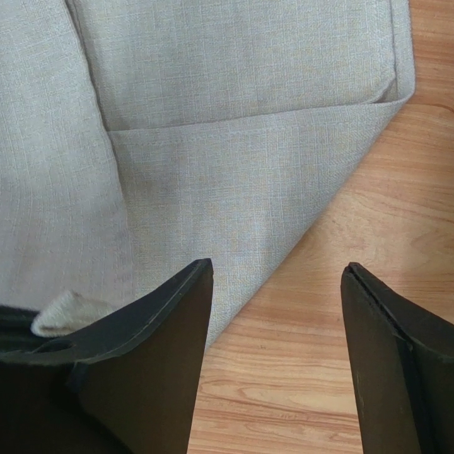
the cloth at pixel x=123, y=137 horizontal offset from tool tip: 0.085 metres to the left
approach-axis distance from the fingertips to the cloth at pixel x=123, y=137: 0.099 metres
